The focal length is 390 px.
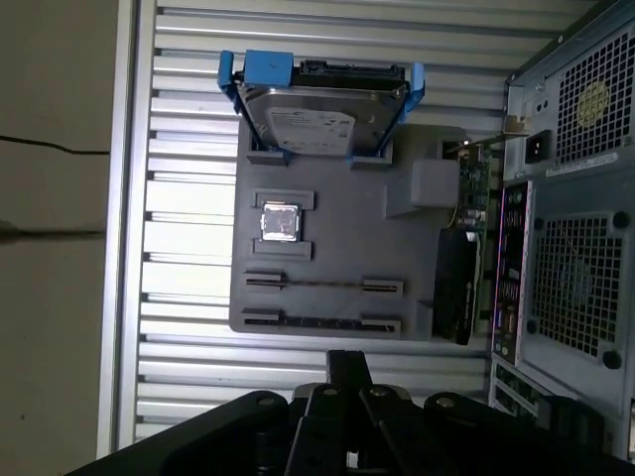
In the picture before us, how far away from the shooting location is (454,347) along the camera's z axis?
381 mm

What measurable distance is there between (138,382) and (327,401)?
1.123 feet

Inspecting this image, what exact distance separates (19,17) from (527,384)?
1586 mm

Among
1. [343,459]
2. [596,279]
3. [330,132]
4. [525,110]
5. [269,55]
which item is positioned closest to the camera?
[343,459]

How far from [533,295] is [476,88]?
0.667ft

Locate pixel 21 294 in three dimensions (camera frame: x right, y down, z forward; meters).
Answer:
(-0.918, 0.160, 1.198)

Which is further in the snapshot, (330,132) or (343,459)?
(330,132)

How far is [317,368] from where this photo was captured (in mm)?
382

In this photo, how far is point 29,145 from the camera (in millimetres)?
1189

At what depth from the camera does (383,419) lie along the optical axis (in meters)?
0.095

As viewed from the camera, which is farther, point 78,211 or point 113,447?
point 78,211

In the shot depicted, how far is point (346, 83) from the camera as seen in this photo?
0.733ft

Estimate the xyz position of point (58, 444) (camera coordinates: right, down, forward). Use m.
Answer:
(-0.822, 0.641, 1.226)

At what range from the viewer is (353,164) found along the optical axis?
34.5 centimetres

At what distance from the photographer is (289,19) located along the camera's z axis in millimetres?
375

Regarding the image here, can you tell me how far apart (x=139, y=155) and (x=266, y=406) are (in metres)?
0.339

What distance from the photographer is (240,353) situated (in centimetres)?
38.1

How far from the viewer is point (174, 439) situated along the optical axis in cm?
8.8

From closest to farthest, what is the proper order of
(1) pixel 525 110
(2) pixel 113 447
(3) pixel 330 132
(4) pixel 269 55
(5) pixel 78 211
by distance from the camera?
(4) pixel 269 55, (3) pixel 330 132, (1) pixel 525 110, (2) pixel 113 447, (5) pixel 78 211

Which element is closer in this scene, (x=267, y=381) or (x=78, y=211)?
(x=267, y=381)

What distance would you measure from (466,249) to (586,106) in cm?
13.2

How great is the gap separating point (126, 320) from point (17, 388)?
118.7cm

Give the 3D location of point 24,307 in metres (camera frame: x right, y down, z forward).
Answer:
(-0.910, 0.204, 1.200)
